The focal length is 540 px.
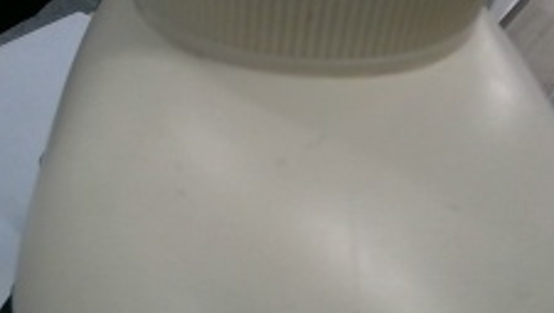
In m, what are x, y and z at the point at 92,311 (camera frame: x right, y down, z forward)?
(-0.021, 0.018, 0.059)

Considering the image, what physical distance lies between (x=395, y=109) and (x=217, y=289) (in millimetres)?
30

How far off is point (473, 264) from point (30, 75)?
0.515 m

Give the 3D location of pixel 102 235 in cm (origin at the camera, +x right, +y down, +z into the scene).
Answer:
(-2.1, 0.9, 6.1)

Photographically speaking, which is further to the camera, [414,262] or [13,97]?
[13,97]

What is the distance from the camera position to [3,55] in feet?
1.682

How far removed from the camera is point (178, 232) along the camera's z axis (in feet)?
0.192

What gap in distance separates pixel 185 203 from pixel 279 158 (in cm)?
1.2

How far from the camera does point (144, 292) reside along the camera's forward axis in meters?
0.057

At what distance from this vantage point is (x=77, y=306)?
0.196ft

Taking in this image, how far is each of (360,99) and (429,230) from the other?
0.017m

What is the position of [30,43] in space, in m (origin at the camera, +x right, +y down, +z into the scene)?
(-0.253, -0.117, 0.533)

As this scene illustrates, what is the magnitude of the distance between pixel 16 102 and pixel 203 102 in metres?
0.465

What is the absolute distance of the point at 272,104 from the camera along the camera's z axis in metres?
0.064

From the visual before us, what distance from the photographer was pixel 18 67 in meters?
0.503

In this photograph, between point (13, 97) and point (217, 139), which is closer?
point (217, 139)

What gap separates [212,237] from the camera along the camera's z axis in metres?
0.058

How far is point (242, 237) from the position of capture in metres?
0.058

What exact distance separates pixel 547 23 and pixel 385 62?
2193 millimetres

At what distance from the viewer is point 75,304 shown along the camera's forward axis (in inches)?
2.37
